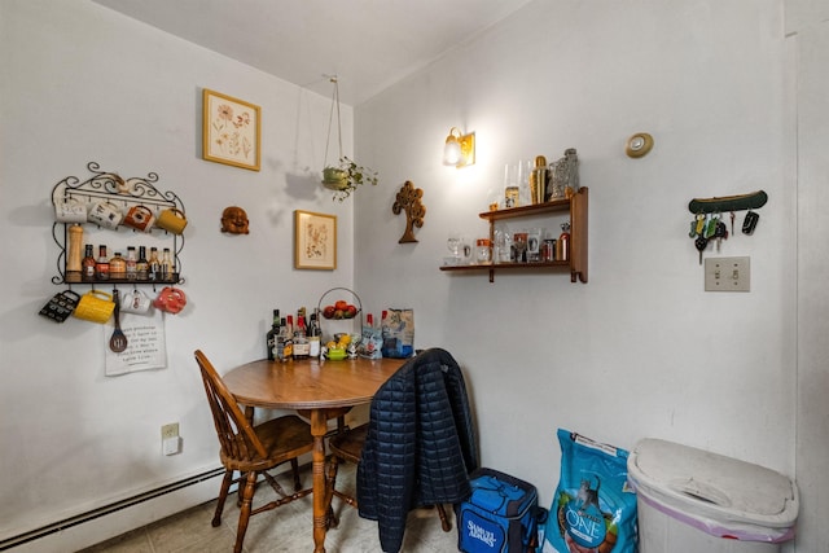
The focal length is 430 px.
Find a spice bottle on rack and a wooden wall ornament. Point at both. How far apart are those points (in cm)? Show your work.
Spice bottle on rack: pixel (74, 254), depth ≈ 165.7 cm
Wooden wall ornament: pixel (411, 210), depth ≈ 224.1 cm
Gap in the image plane ≈ 132.7 cm
Depth gap = 224.1 − 165.7 = 58.4 cm
Total distance = √(gap in the image plane² + depth gap²) = √(132.7² + 58.4²) = 145.0 cm
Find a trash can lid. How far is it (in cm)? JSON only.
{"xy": [713, 485], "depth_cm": 118.2}
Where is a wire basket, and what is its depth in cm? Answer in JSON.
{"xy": [341, 323], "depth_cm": 255.5}
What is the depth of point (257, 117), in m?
2.183
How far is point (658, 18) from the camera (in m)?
1.450
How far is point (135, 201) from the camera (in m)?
1.825
